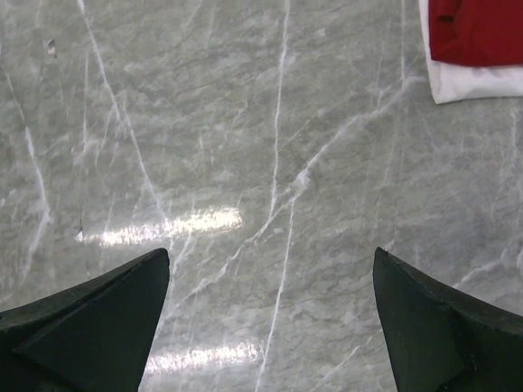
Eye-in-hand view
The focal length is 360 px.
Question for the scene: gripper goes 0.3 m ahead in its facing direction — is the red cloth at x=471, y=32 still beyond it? nope
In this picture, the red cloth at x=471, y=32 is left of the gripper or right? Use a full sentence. To bring the tool in line with the red cloth at x=471, y=32, nudge it right.
